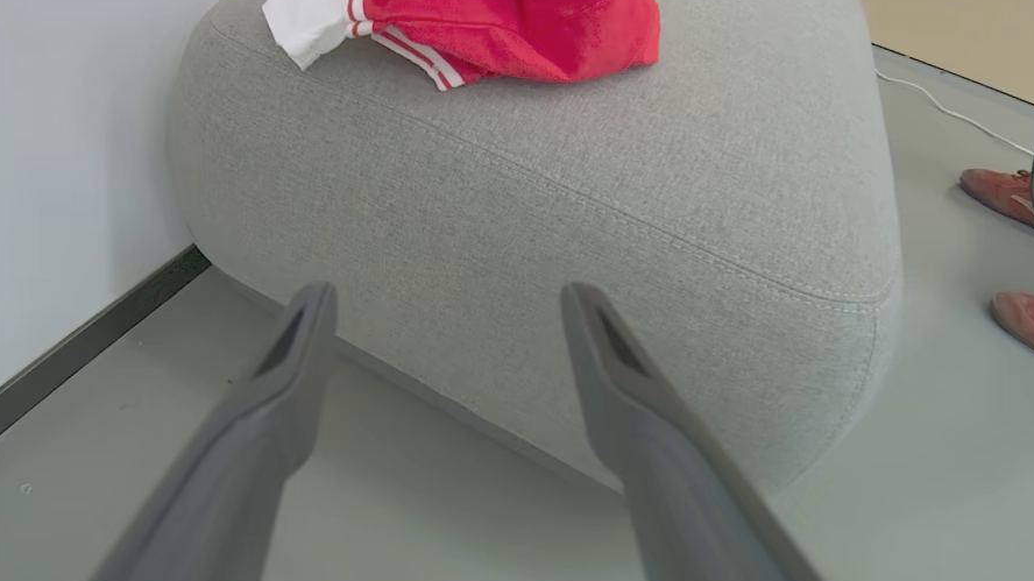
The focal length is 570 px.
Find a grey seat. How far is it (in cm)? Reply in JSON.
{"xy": [675, 181], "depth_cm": 33.4}
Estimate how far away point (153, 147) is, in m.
0.51
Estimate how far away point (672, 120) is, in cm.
35.9
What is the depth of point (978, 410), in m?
0.70
